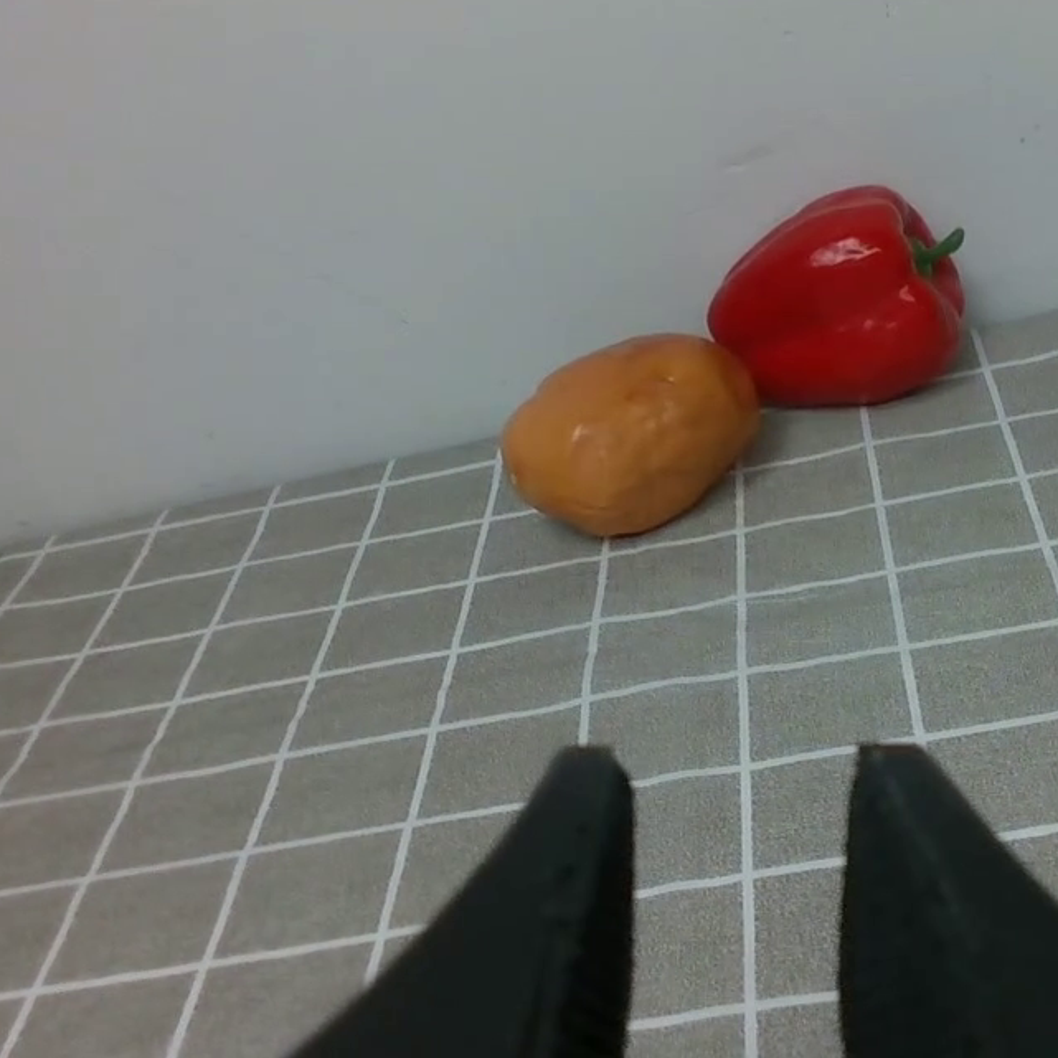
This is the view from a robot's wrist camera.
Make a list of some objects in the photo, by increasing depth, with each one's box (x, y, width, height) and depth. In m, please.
1. brown potato: [502, 333, 259, 203]; 0.484 m
2. red bell pepper: [706, 185, 258, 221]; 0.522 m

